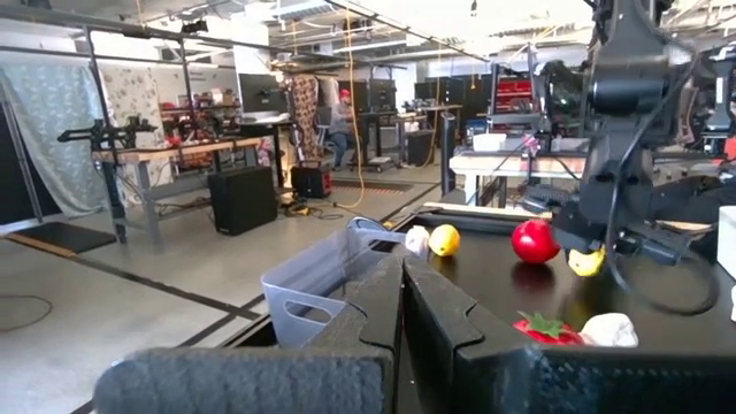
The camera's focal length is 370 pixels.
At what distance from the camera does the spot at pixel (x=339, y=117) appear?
Around 4.63 m.

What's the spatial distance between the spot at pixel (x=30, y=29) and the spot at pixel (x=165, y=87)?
Around 1.16 m.

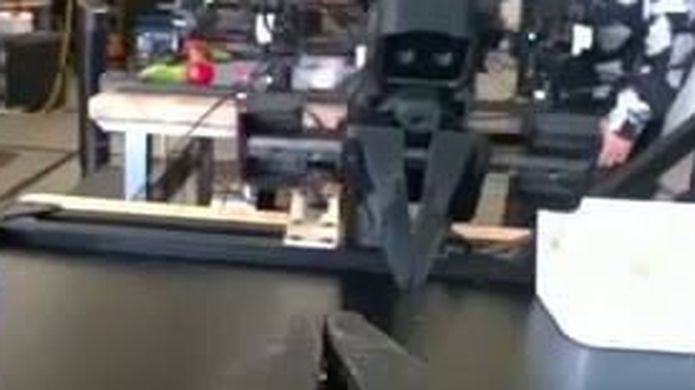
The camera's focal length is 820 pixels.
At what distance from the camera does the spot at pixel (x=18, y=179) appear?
Around 3.91 m.

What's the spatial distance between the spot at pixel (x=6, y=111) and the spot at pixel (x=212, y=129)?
Around 3.85 m.

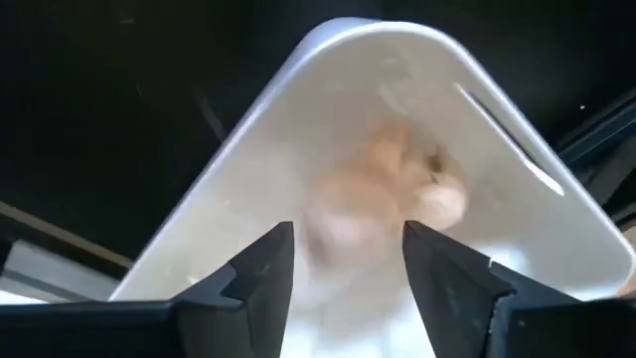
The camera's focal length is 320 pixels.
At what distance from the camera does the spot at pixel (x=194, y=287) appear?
Around 0.06 m.

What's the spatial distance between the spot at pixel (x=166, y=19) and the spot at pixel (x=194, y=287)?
Around 0.12 m.

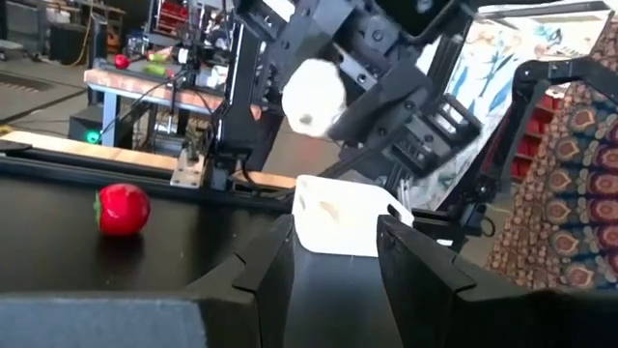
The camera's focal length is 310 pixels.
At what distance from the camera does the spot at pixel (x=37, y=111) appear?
Around 2.73 m.

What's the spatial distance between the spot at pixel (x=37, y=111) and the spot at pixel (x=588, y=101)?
Around 4.06 m.

